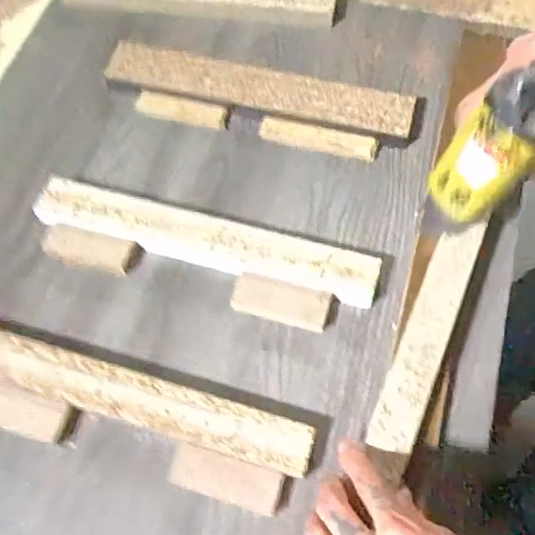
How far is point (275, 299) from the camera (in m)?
0.46
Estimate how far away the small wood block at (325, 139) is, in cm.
54.2
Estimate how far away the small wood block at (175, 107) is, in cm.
56.5
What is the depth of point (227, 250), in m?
0.48
